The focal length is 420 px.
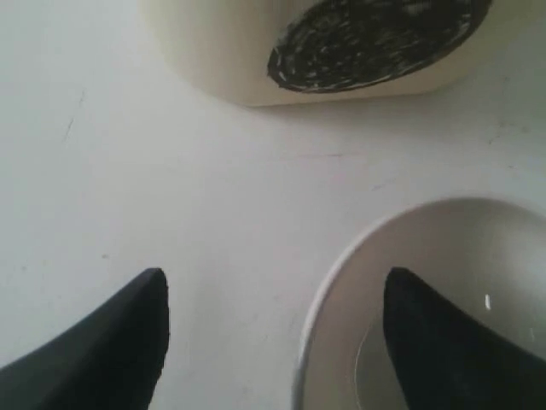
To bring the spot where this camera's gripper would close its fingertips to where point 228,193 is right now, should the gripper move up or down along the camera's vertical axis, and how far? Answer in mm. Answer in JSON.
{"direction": "up", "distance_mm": 29}

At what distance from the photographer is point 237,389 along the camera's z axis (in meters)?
0.146

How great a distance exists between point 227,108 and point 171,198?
46 mm

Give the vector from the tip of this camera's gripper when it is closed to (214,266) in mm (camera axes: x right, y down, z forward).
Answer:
(-23, -2, 38)

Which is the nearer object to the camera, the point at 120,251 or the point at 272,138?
the point at 120,251

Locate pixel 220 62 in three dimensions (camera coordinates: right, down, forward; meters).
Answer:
(-0.017, -0.042, 0.143)

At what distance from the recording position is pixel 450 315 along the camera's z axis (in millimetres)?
89

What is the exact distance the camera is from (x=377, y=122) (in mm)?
188

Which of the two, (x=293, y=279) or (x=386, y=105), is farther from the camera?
(x=386, y=105)

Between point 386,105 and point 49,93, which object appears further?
point 386,105

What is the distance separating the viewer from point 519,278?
6.90 inches

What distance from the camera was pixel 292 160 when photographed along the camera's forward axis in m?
0.176

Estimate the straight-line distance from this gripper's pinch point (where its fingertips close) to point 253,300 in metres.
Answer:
0.039

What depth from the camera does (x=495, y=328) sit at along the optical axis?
16.6cm

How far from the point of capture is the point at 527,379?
67 mm

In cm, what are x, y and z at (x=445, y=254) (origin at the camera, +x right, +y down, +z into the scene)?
(7.1, 2.8, 17.2)

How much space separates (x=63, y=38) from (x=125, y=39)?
0.025m

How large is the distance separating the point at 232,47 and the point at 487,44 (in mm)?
92

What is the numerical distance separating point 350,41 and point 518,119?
11.8 cm

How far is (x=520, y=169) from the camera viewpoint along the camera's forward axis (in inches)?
7.59

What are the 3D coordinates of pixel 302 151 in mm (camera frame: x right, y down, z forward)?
(13, -15, 178)

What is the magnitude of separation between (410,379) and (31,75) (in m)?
0.171

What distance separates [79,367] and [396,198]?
0.456 feet

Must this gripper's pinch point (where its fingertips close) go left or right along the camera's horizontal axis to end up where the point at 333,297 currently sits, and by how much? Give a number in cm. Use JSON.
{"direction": "right", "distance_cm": 2.2}

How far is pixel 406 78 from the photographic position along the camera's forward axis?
0.165 metres
